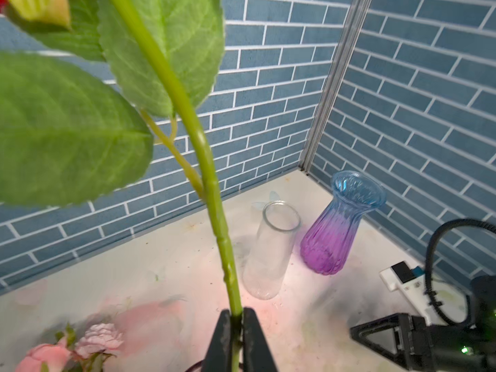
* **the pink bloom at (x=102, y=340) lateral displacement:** Left by 21 cm
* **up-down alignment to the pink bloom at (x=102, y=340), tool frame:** Down by 28 cm
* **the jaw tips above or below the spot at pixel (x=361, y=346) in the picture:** Above
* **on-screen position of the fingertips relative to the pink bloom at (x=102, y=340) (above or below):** Above
